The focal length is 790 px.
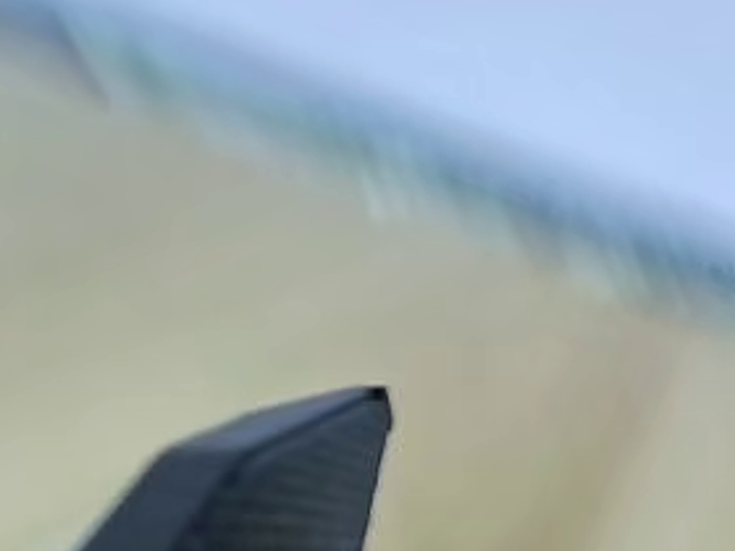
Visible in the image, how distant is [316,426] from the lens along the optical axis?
83mm

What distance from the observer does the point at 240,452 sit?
73 millimetres

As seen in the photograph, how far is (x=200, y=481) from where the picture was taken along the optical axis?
0.070 metres

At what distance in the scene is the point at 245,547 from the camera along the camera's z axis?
7.0cm
